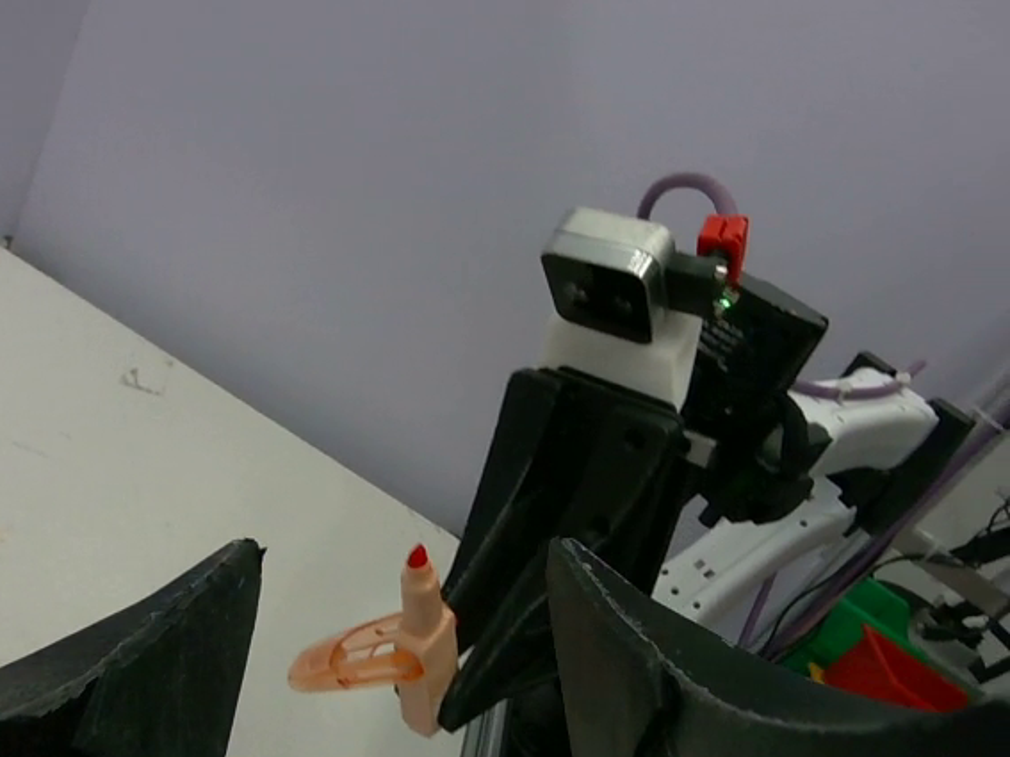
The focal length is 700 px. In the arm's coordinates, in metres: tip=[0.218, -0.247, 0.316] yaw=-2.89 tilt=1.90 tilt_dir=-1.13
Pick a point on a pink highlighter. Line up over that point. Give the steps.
Pink highlighter: at (407, 649)
Going straight down, the gripper lands: below the image
Gap right in the image ≈ 0.025 m
Gap up in the image ≈ 0.033 m
Image right, in the arm's axes = (cos(yaw), sin(yaw)) = (cos(-2.89), sin(-2.89)) = (-0.969, -0.249)
Image up, in the arm's axes = (-sin(yaw), cos(yaw)) = (0.249, -0.969)
Move = gap right × image right + gap up × image up = 0.025 × (-0.969, -0.249) + 0.033 × (0.249, -0.969) = (-0.016, -0.038) m
New position = tip + move = (0.218, -0.247) + (-0.016, -0.038) = (0.202, -0.285) m
Length of the move = √((-0.016)² + (-0.038)²) = 0.041 m
Lined up before the move (within 0.02 m)? 0.041 ≥ 0.02, so no
